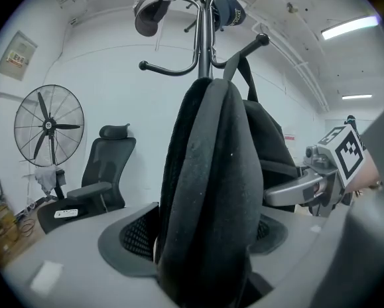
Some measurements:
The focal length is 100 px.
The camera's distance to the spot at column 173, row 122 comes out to 102.8 cm.
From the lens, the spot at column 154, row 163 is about 103.5 cm away.
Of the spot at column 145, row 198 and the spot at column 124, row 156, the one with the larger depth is the spot at column 145, row 198.
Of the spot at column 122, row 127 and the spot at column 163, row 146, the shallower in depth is the spot at column 122, row 127.
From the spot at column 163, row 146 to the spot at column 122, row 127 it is 43.4 cm.
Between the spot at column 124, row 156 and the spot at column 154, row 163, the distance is 35.3 cm.
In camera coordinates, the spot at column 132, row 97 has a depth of 88.4 cm.
